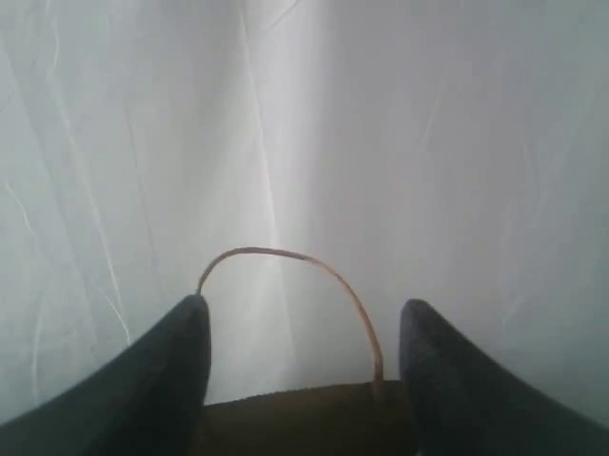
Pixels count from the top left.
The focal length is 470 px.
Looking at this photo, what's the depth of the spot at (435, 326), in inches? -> The camera is 4.0in from the spot at (435, 326).
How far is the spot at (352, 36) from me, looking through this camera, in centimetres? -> Somewhere near 46.6cm.
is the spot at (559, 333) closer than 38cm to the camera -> nope
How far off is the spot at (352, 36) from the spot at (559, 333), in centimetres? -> It comes to 39.4cm.
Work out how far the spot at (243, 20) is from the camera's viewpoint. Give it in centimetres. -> Somewhere near 47.9cm.
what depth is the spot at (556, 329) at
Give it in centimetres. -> I'd estimate 52.5cm.
